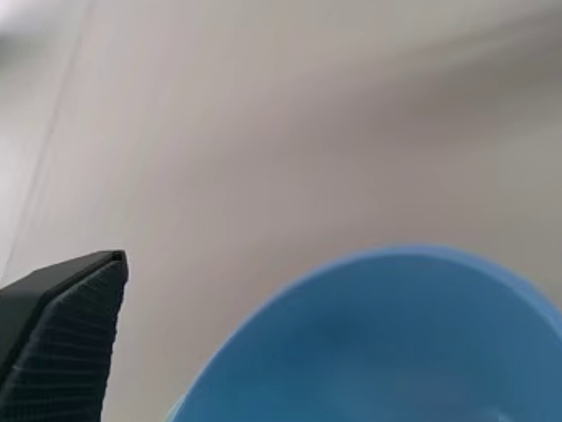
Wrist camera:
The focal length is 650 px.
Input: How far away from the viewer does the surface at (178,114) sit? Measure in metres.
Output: 0.391 metres.
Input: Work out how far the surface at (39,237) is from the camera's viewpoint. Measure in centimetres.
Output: 37.3 centimetres.
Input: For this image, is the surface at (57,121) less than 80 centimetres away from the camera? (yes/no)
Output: Yes.
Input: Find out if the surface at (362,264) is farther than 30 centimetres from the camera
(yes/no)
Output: No.
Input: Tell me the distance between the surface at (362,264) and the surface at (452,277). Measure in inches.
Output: 1.1 inches.
